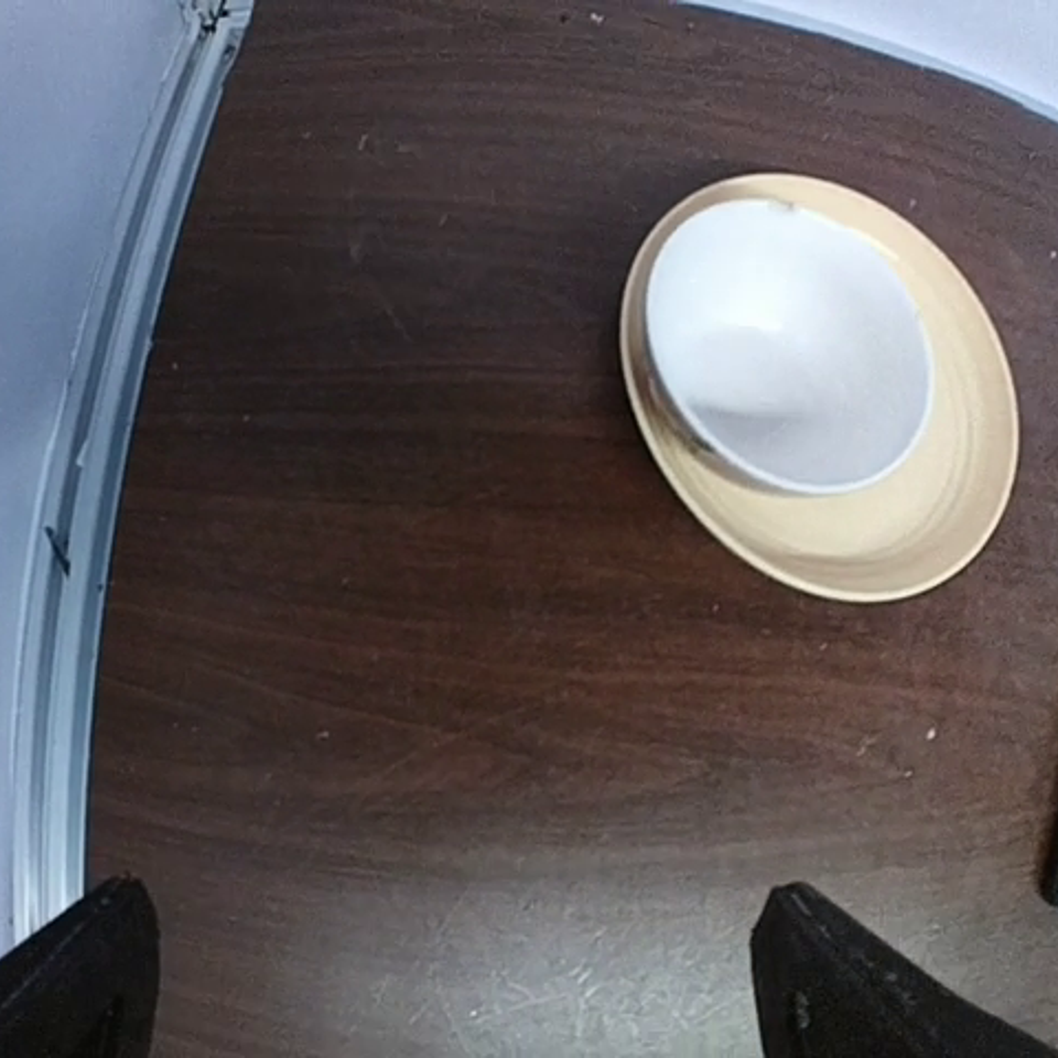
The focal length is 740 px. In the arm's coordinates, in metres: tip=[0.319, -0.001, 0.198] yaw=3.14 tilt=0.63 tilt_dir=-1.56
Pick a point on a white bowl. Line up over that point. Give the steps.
White bowl: pixel (785, 331)
Spot straight below the gripper: (462, 789)
Gap right in the picture ≈ 0.138 m
Gap up in the picture ≈ 0.184 m
Picture right, in the arm's axes = (cos(yaw), sin(yaw)) = (cos(3.14), sin(3.14)) = (-1.000, 0.002)
Picture up, in the arm's axes = (-sin(yaw), cos(yaw)) = (-0.002, -1.000)
Move = gap right * picture right + gap up * picture up = 0.138 * (-1.000, 0.002) + 0.184 * (-0.002, -1.000) = (-0.138, -0.184) m
Target = tip + move = (0.319, -0.001) + (-0.138, -0.184) = (0.181, -0.185) m
Length of the move = sqrt((-0.138)^2 + (-0.184)^2) = 0.230 m
Lined up to begin with (within 0.02 m)? 0.230 >= 0.02, so no
